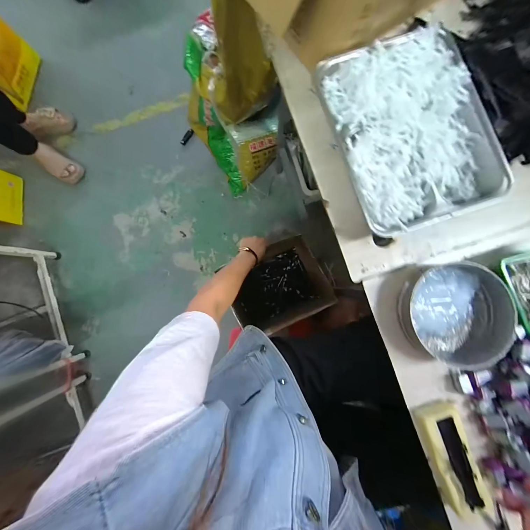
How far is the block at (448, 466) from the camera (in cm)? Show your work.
Opposite edges: (430, 402), (472, 513)
Actual span ≈ 16.4 cm
Apparent span = √((472 − 430)² + (513 − 402)²) = 119 px
Focal length ≈ 230 px
Depth = focal length × actual span / apparent span = 230 × 16.4 / 119 = 31.7 cm
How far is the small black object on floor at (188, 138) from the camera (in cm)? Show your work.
Opposite edges: (192, 129), (182, 145)
Actual span ≈ 9.1 cm
Apparent span = √((192 − 182)² + (145 − 129)²) = 19 px
Depth = focal length × actual span / apparent span = 230 × 9.1 / 19 = 110.2 cm
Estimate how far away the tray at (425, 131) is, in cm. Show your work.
Opposite edges: (379, 40), (446, 218)
Actual span ≈ 28.1 cm
Apparent span = √((446 − 379)² + (218 − 40)²) = 190 px
Depth = focal length × actual span / apparent span = 230 × 28.1 / 190 = 34.0 cm
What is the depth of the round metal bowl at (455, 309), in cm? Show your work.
Opposite edges: (407, 316), (517, 316)
Actual span ≈ 16.0 cm
Apparent span = 517 − 407 = 110 px
Depth = focal length × actual span / apparent span = 230 × 16.0 / 110 = 33.5 cm
